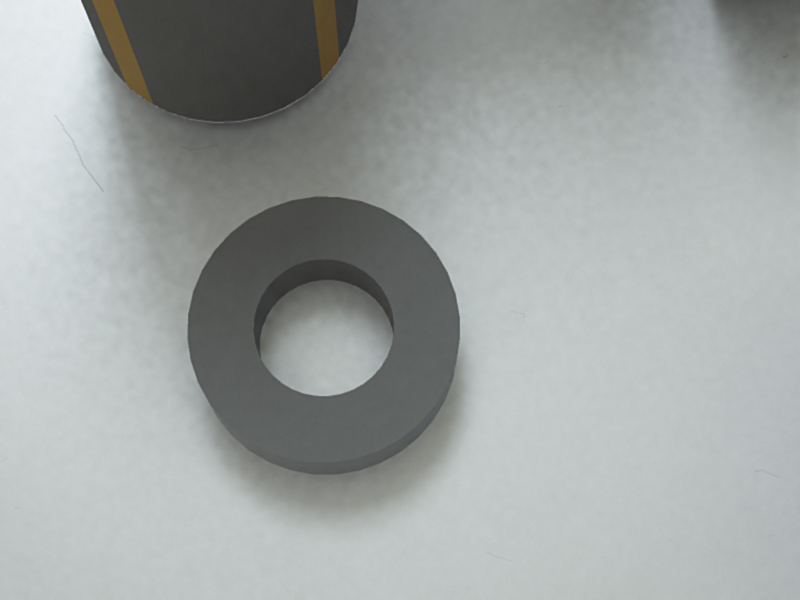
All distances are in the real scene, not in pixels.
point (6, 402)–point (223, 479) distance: 5.5 cm
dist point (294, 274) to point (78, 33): 8.6 cm
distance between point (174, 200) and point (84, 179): 2.3 cm
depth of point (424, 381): 40.6 cm
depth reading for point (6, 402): 42.4 cm
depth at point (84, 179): 43.7 cm
